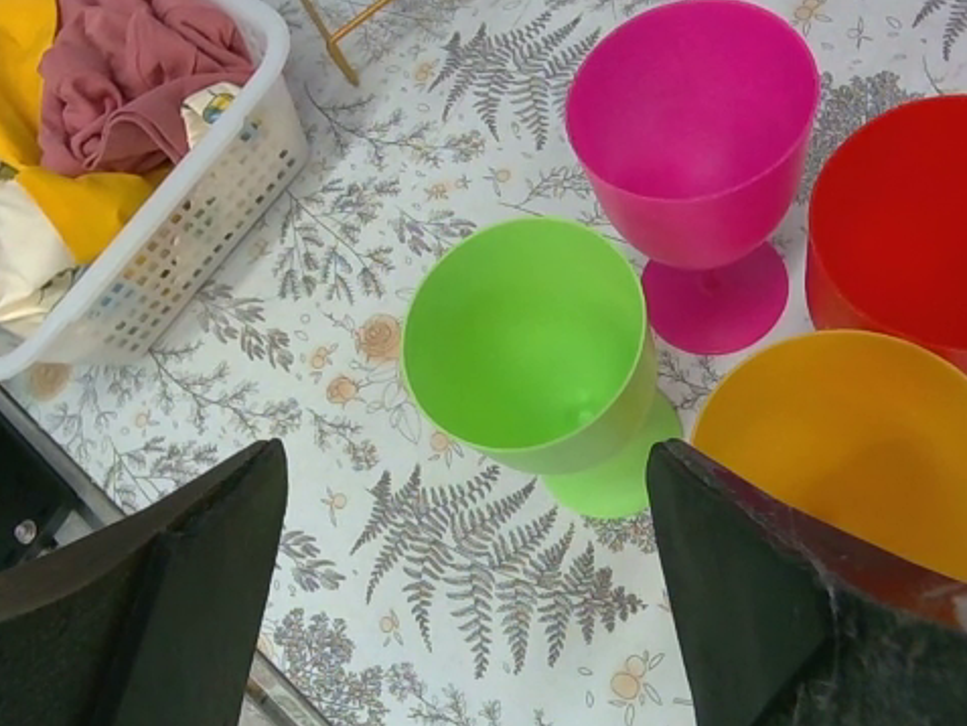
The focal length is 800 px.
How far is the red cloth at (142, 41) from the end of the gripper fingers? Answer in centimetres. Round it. 42 cm
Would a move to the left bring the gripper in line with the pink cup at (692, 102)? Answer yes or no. no
